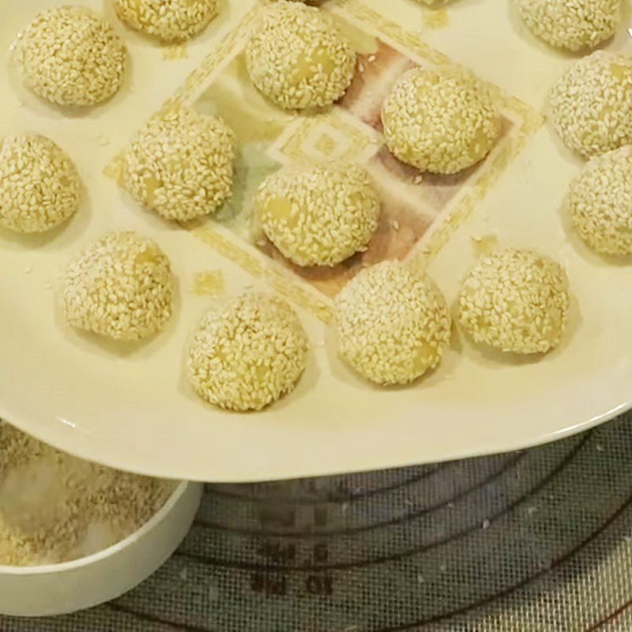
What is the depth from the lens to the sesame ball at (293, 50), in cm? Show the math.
Edges: (244, 57), (356, 57)
Real size across the view ≈ 3.7 cm
Size in the image = 356 − 244 = 112 px
Focal length ≈ 1570 px
Depth = focal length × real size / size in the image = 1570 × 3.7 / 112 = 51.9 cm
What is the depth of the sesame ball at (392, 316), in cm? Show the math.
Edges: (392, 260), (392, 386)
Real size across the view ≈ 4.0 cm
Size in the image = 386 − 260 = 126 px
Depth = focal length × real size / size in the image = 1570 × 4.0 / 126 = 49.8 cm
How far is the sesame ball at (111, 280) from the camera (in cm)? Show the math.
Edges: (62, 287), (174, 287)
Real size across the view ≈ 3.6 cm
Size in the image = 174 − 62 = 112 px
Depth = focal length × real size / size in the image = 1570 × 3.6 / 112 = 50.5 cm
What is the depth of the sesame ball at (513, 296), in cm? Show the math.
Edges: (456, 302), (570, 302)
Real size across the view ≈ 3.6 cm
Size in the image = 570 − 456 = 114 px
Depth = focal length × real size / size in the image = 1570 × 3.6 / 114 = 49.6 cm
